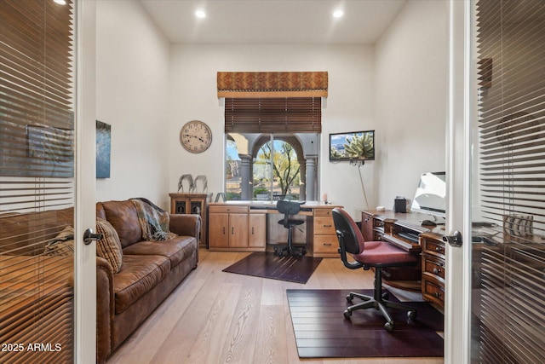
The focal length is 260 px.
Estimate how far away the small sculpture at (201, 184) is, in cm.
463.7
